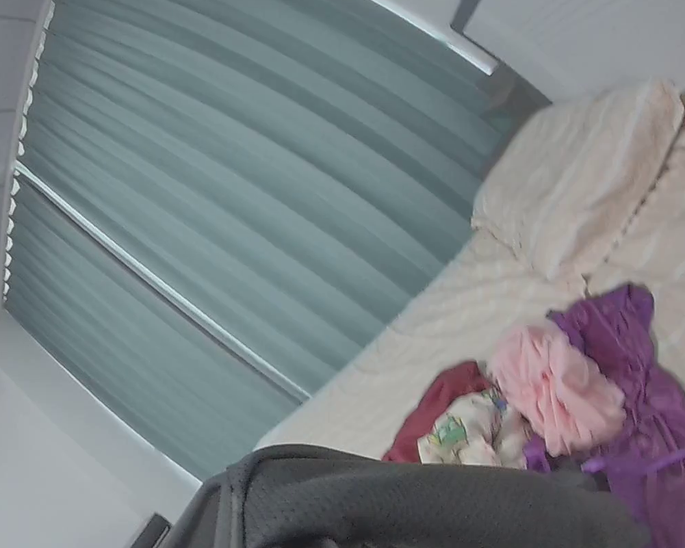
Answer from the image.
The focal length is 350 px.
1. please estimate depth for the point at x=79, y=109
158 cm
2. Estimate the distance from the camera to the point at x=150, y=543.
194 cm
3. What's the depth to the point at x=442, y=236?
160 cm
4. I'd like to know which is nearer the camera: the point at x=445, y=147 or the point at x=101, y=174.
The point at x=445, y=147
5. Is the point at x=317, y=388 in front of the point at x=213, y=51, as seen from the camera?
Nope
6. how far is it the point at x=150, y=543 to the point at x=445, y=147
312 cm
